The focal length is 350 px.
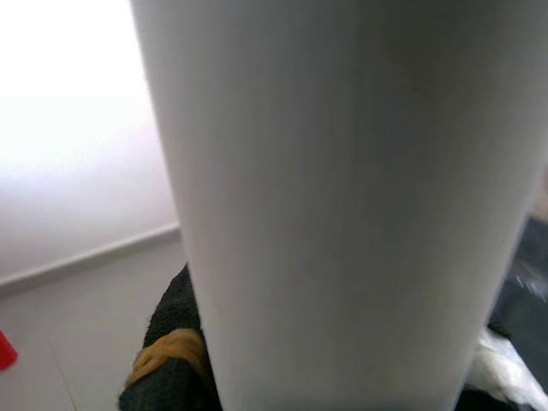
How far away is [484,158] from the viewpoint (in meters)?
0.050

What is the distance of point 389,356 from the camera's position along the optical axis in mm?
62

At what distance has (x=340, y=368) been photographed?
0.063m

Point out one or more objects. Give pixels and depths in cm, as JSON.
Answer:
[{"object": "leg", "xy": [342, 206], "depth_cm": 5.2}]

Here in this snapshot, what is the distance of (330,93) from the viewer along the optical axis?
4.8cm

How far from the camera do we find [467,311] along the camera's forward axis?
0.062 meters

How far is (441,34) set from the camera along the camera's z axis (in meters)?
0.046

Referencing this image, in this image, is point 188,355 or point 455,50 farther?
point 188,355

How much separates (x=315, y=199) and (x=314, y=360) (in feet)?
0.103

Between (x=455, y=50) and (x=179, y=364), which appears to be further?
(x=179, y=364)

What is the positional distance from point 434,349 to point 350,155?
0.040m

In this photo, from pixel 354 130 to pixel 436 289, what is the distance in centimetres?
3.0

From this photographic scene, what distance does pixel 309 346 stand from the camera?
0.062 metres

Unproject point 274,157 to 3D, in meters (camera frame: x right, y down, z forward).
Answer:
(0.000, -0.006, 0.051)

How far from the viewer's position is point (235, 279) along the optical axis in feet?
0.199

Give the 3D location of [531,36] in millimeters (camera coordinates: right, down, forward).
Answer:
(34, -22, 46)
